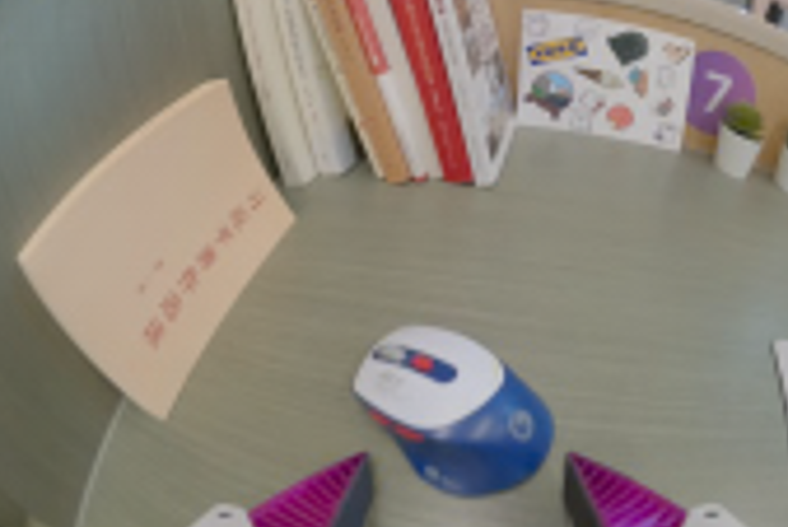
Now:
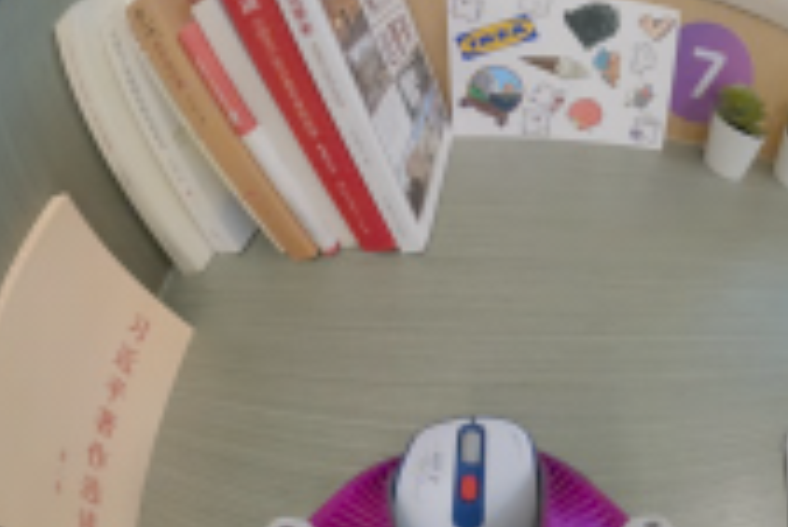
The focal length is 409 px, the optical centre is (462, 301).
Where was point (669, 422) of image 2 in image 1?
[672, 307]
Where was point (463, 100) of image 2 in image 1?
[528, 96]
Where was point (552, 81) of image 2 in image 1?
[595, 88]
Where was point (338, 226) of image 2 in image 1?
[430, 158]
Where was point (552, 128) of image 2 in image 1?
[593, 125]
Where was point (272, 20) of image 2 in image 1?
[418, 0]
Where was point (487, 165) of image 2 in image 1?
[541, 144]
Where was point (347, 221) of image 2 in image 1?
[439, 154]
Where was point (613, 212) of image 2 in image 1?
[635, 182]
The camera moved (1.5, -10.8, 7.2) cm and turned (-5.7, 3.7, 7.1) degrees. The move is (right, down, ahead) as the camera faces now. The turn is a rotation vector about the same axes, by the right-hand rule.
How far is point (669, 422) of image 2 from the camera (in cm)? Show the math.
In image 1: (672, 307)
Lens distortion: too large to triangulate
Depth ≈ 20.2 cm
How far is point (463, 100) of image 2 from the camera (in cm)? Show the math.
In image 1: (528, 96)
Lens distortion: too large to triangulate
Depth ≈ 34.5 cm
